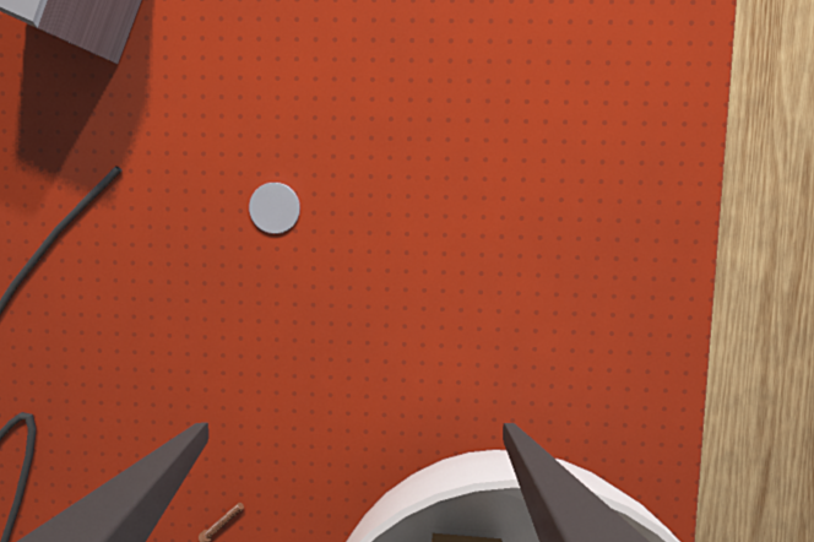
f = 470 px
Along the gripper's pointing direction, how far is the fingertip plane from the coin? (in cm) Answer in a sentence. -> The approach depth from the fingertips to the coin is about 11.6 centimetres.
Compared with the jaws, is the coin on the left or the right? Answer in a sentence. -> For alignment with the coin, the direction of travel is left.
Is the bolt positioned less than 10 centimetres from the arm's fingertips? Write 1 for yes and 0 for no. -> 0
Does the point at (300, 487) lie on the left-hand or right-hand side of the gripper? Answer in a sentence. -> For alignment with the point at (300, 487), the direction of travel is left.
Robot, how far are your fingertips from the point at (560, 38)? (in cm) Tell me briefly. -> Distance from the fingertips to the point at (560, 38): 20.0 centimetres.
